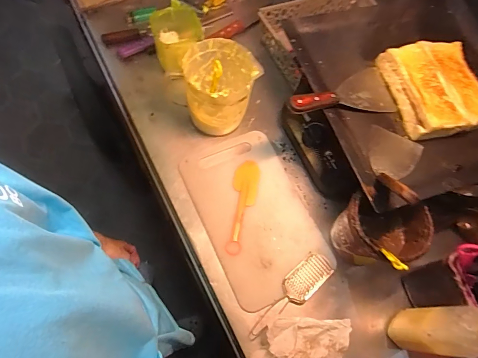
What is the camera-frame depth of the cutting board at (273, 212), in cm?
64.0
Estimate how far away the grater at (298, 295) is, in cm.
58.5
